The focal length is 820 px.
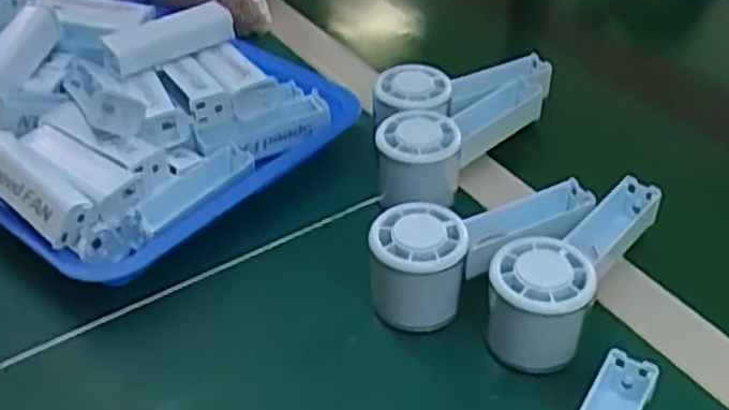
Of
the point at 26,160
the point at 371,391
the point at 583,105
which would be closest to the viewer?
the point at 371,391

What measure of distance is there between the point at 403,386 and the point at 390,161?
14.9 cm

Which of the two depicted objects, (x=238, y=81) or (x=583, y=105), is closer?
(x=238, y=81)

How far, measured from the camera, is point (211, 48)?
25.80 inches

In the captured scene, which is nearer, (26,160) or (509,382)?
(509,382)

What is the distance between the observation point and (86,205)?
51.0 centimetres

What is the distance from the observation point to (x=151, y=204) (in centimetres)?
53.6

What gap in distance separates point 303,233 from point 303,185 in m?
0.042

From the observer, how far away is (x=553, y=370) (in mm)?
468

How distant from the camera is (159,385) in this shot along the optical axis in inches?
19.08

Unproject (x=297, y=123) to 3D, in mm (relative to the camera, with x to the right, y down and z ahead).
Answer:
(-50, -60, 613)

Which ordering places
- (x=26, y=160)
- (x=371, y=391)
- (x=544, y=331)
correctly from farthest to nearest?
(x=26, y=160), (x=371, y=391), (x=544, y=331)

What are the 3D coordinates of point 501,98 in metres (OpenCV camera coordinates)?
(0.103, -0.080, 0.621)

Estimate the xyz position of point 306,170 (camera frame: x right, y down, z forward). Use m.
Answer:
(-0.043, -0.025, 0.600)

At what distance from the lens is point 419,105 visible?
57.7cm

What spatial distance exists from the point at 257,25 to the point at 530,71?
0.262 metres

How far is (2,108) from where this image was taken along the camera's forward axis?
1.870 ft

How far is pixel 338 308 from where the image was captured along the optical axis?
0.526 metres

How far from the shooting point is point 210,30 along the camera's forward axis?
65.0 cm

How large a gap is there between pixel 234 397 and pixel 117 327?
86 millimetres

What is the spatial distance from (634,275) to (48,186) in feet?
1.219

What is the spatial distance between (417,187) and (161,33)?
0.817 ft

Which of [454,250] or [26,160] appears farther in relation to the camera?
[26,160]
